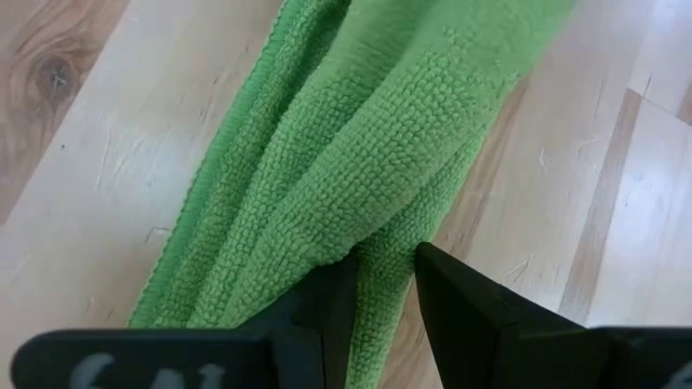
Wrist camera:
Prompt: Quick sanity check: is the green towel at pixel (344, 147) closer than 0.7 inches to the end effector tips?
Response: no

